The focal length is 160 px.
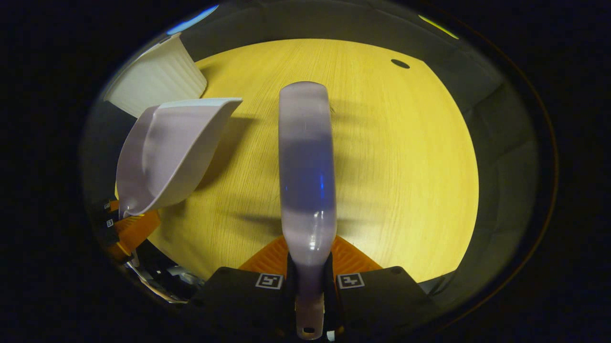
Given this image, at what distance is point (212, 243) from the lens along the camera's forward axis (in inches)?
6.39

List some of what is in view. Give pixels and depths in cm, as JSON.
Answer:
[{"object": "small broom", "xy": [305, 166], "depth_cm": 9.2}]

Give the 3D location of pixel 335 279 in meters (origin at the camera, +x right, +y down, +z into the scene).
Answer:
(0.016, 0.066, 0.065)

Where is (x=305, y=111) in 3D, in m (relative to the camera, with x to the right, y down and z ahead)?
(-0.001, -0.049, 0.094)

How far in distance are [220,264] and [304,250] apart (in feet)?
0.541

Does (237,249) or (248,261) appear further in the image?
(237,249)

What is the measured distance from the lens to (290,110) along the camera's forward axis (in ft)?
0.309

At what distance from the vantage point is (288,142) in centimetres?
9.4

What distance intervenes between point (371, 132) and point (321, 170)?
0.403 feet

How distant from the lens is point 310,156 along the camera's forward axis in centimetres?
9.2

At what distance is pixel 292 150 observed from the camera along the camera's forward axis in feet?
0.305

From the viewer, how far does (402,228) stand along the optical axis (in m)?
0.151

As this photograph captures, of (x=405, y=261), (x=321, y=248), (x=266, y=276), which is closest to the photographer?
(x=266, y=276)

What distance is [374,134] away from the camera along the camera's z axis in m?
0.172

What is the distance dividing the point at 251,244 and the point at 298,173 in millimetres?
133

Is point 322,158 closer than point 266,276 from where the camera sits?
No

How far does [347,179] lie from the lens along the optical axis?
165 millimetres

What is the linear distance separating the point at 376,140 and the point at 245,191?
17.4cm
